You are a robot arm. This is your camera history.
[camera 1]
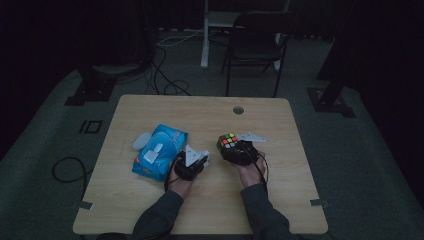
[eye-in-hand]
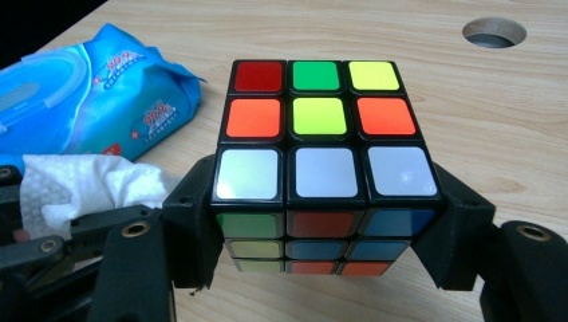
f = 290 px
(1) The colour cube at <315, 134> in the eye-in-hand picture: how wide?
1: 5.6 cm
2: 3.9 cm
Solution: 1: 5.6 cm
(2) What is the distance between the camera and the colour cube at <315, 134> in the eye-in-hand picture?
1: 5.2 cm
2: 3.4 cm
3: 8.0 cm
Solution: 3: 8.0 cm
